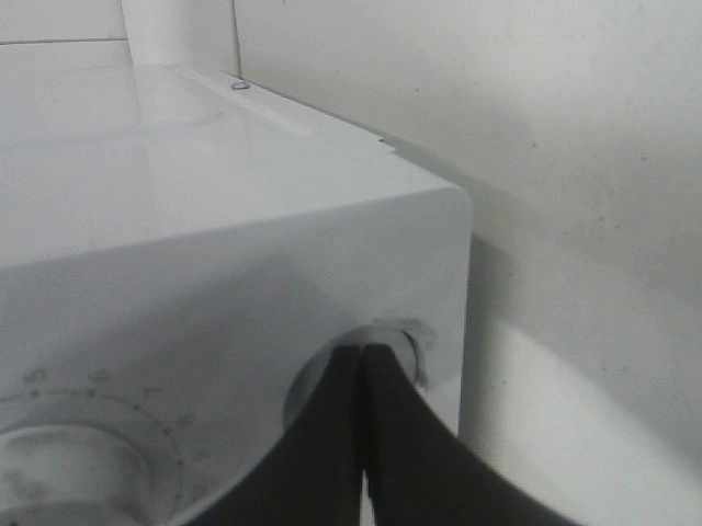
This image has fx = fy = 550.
point column 80, row 225 depth estimate (cm): 9.3
point column 455, row 139 depth estimate (cm): 14.6
point column 137, row 306 depth estimate (cm): 9.0
point column 155, row 137 depth estimate (cm): 14.9
point column 671, row 494 depth estimate (cm): 10.5
point column 296, row 210 depth estimate (cm): 10.2
point column 548, row 29 depth from viewpoint (cm): 11.3
